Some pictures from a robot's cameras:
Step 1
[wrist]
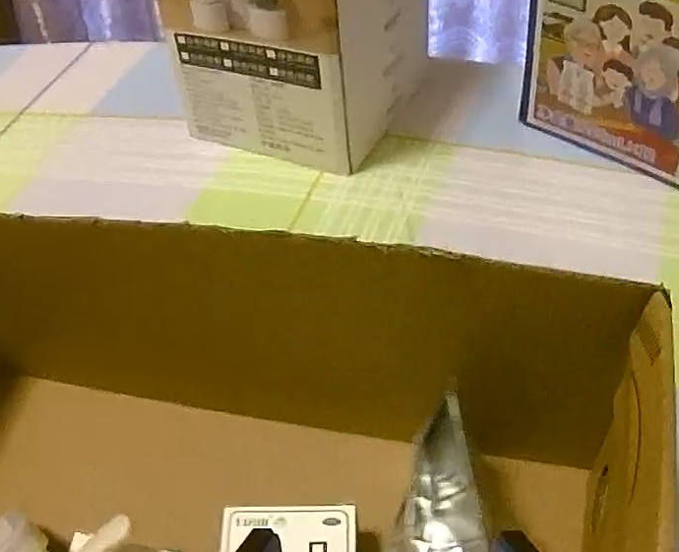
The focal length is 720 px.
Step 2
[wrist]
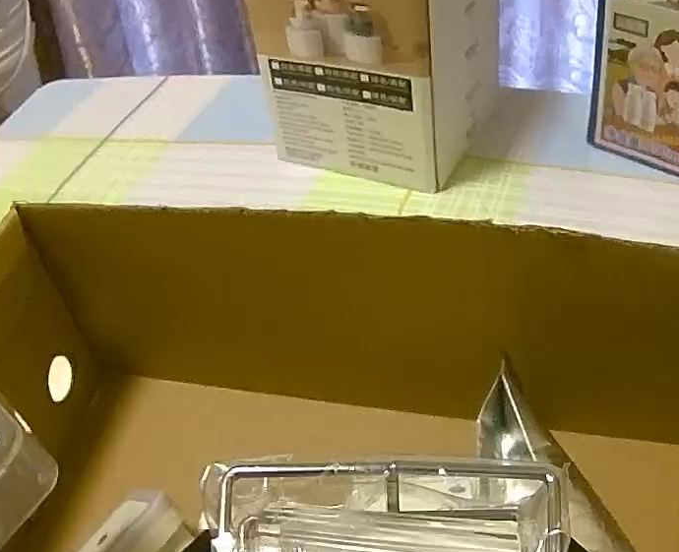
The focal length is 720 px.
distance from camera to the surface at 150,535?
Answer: about 0.265 m
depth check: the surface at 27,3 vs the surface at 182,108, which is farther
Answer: the surface at 27,3
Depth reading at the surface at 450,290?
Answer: about 0.289 m
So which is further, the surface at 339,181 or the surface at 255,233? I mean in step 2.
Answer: the surface at 339,181
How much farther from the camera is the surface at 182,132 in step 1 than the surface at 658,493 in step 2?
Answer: 0.195 m
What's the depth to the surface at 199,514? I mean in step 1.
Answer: about 0.298 m
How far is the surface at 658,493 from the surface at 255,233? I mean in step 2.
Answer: about 0.208 m
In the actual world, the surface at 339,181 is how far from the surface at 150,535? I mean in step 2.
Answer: about 0.290 m
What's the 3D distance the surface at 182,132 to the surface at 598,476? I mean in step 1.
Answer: about 0.352 m
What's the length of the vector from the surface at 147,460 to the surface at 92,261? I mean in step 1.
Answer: about 0.100 m
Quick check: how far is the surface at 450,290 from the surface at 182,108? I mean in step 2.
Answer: about 0.384 m
